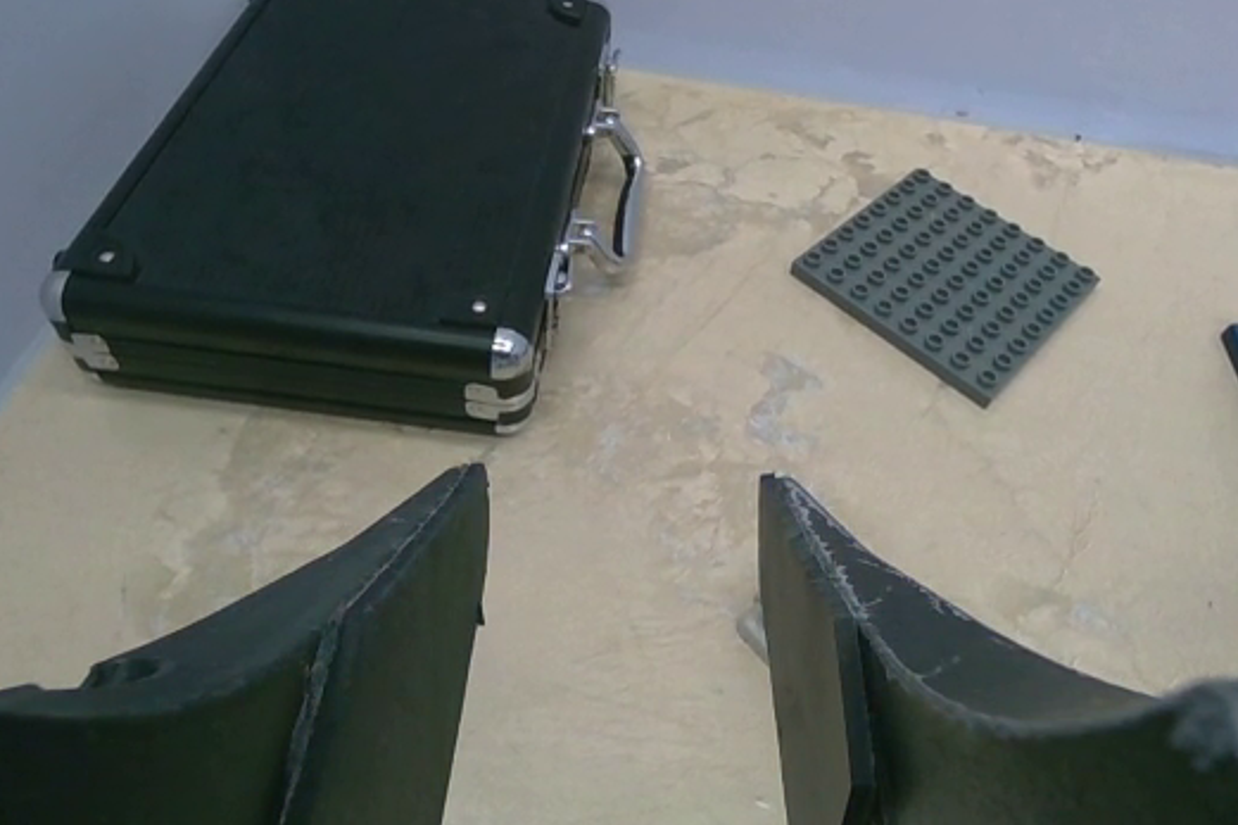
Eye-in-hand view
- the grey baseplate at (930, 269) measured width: 12.4 centimeters
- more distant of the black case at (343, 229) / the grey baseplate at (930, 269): the grey baseplate
